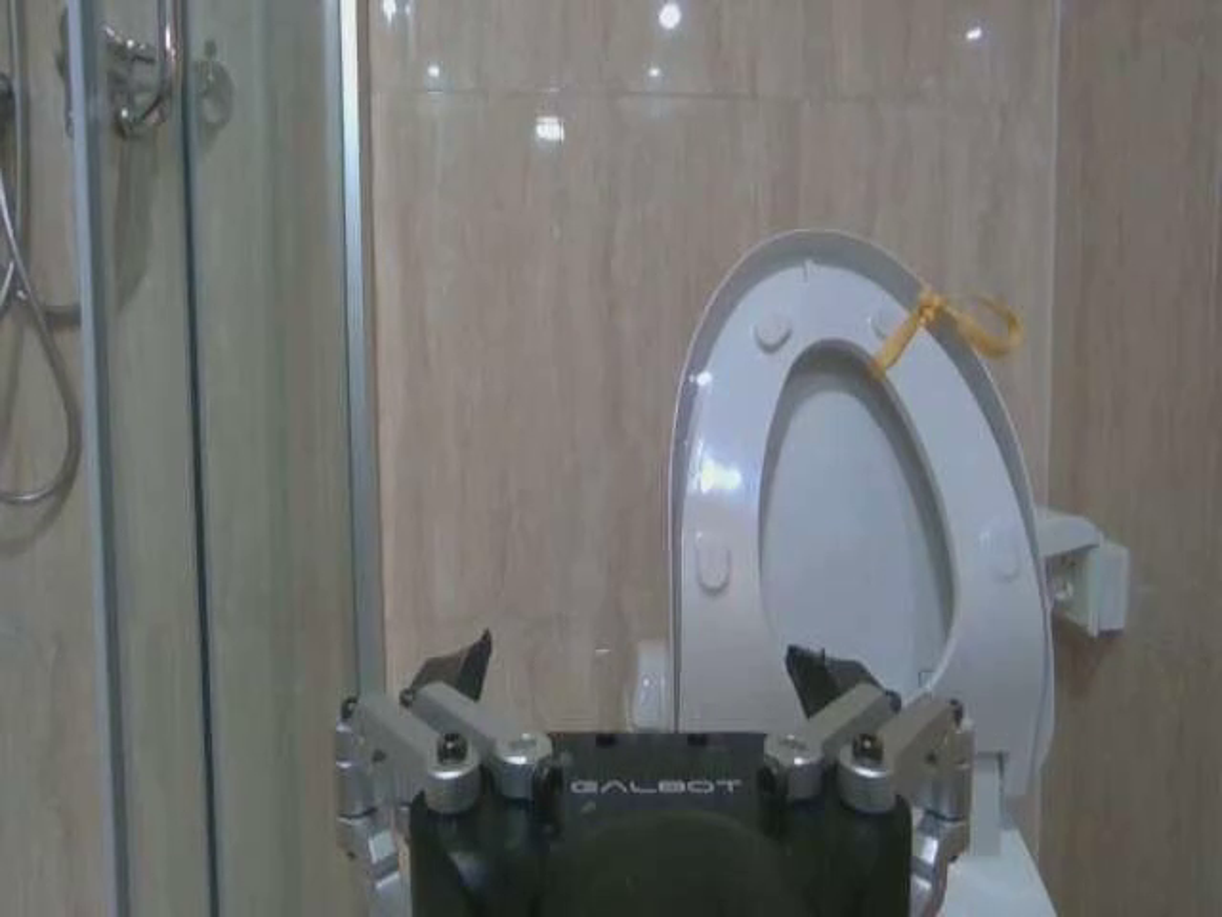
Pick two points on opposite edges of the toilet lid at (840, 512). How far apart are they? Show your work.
Real size: about 36.9 cm
Edge pixels: (670, 516), (1029, 509)
Size in pixels = sqrt((1029 - 670)^2 + (516 - 509)^2) = 359 px
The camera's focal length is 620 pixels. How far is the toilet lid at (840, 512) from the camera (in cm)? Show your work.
Depth = focal length * real size / size in pixels = 620 * 36.9 / 359 = 63.7 cm
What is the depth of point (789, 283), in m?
0.69
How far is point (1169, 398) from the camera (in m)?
0.80
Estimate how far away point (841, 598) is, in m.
0.68
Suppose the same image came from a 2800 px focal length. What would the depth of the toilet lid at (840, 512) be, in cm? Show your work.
Depth = focal length * real size / size in pixels = 2800 * 36.9 / 359 = 287.8 cm
